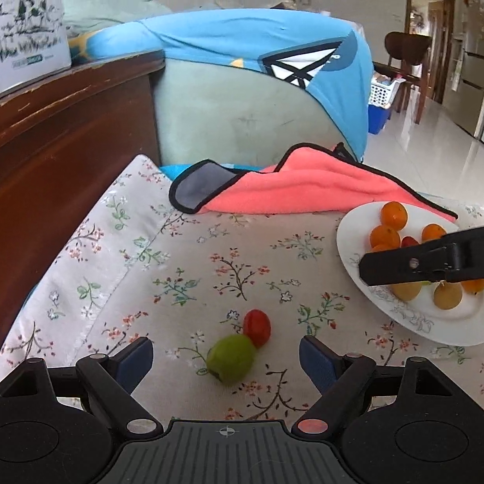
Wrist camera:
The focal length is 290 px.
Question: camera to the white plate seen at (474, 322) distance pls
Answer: 19.4 centimeters.

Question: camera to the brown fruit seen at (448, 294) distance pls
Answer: 20.4 centimeters.

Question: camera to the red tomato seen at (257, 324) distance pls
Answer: 20.1 centimeters.

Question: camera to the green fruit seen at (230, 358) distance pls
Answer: 17.6 centimeters.

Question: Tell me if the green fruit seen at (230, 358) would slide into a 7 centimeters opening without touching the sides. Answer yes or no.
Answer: Yes.

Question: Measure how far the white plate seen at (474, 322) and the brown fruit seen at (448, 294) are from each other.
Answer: 4.2 centimeters.

